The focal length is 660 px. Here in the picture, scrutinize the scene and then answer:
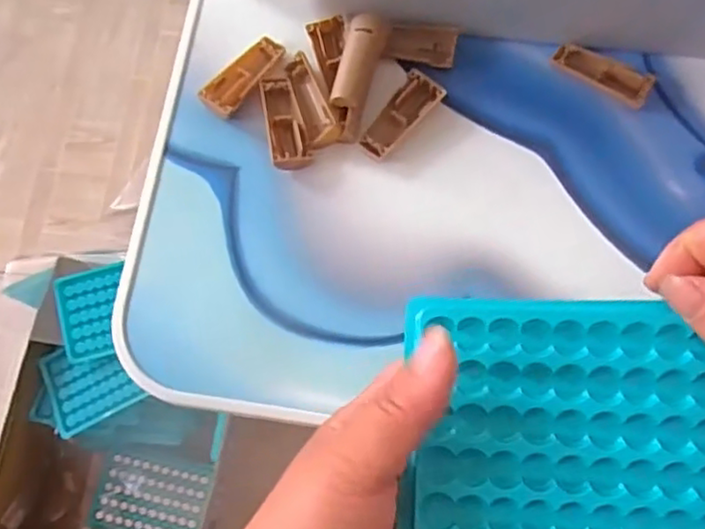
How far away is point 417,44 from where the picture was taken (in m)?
0.356

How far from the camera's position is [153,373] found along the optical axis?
310mm

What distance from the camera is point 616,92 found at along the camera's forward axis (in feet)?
1.100

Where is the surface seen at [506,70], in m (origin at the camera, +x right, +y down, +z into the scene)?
(0.079, -0.099, 0.343)

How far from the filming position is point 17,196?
0.908m

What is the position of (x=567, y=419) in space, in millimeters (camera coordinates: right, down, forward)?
(76, 55, 237)

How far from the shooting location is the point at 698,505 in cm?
22.7

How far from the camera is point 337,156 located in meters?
0.336

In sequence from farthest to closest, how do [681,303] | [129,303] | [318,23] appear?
[318,23], [129,303], [681,303]

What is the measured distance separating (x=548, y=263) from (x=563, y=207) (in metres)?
0.029

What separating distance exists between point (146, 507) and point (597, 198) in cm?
61.8

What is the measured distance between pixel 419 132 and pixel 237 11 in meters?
0.123

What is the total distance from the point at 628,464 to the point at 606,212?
0.137 m

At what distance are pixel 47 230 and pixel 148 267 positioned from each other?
1.996 feet

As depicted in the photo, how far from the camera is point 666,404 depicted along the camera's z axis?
9.19 inches

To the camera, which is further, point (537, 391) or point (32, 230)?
point (32, 230)

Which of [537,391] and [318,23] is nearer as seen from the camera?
[537,391]

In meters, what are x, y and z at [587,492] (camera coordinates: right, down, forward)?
(0.081, 0.079, 0.232)

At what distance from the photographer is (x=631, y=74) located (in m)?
0.337

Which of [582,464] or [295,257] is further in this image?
[295,257]

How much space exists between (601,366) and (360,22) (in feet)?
0.665

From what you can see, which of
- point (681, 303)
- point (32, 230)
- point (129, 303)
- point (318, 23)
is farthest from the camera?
point (32, 230)

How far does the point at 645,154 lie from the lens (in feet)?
1.097
